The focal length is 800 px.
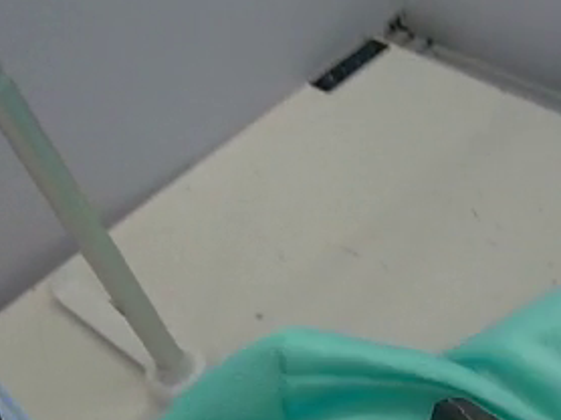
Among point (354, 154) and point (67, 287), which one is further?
point (354, 154)

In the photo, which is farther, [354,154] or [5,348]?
[354,154]

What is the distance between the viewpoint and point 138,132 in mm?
848

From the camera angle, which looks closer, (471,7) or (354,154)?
(354,154)

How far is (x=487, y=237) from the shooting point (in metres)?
0.768

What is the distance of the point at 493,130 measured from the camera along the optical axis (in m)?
0.871

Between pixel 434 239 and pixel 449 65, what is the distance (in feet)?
0.917

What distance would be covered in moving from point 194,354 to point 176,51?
0.326m

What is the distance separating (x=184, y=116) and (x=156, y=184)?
82 millimetres

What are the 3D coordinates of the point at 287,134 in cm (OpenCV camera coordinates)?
(0.7, -8.3, 92.5)

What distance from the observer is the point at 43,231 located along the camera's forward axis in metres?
0.827

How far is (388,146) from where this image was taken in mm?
882

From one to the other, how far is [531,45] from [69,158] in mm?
531

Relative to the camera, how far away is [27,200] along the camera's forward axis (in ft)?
2.625

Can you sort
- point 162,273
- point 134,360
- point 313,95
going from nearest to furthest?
1. point 134,360
2. point 162,273
3. point 313,95

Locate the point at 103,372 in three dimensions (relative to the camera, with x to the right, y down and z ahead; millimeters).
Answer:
(-167, 153, 731)

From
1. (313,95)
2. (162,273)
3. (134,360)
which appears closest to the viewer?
(134,360)

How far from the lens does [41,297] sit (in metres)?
0.812

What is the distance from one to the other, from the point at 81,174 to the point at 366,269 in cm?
30.7

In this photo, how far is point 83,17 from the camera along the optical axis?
2.453ft

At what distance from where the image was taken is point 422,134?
0.885 metres

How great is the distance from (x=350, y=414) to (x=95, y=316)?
2.062 ft

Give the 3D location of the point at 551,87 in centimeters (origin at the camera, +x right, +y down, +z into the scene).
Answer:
(30.6, -13.5, 93.7)
